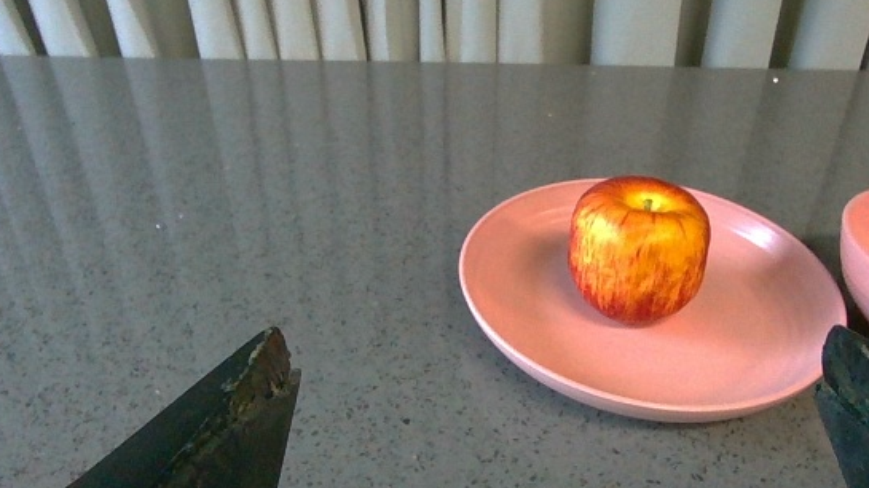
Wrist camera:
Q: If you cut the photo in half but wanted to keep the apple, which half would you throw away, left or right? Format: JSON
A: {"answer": "left"}
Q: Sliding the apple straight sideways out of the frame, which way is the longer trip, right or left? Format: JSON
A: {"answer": "left"}
